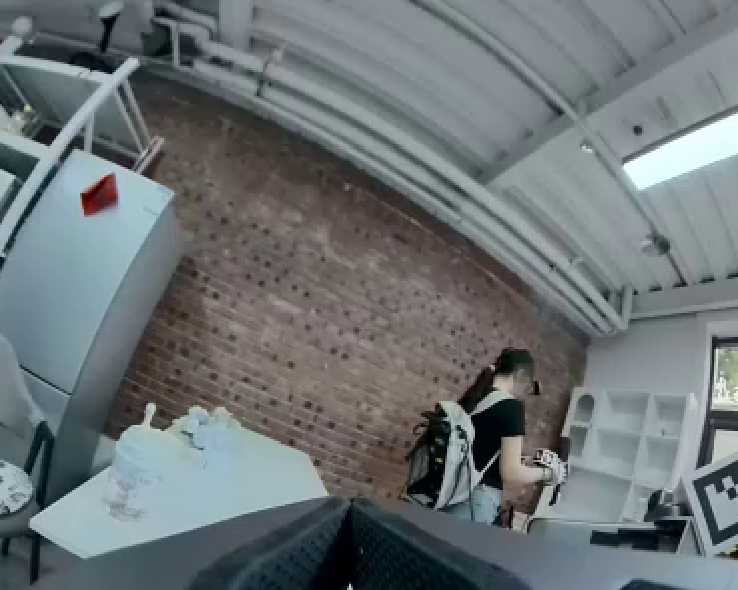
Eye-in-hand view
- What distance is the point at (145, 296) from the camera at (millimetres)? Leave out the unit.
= 1187
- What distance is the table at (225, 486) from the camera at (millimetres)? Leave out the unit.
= 631
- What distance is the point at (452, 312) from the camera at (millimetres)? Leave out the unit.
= 2164
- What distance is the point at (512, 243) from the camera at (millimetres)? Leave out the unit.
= 2178
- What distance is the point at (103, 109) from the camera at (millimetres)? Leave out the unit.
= 1109
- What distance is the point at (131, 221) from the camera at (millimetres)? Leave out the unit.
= 953
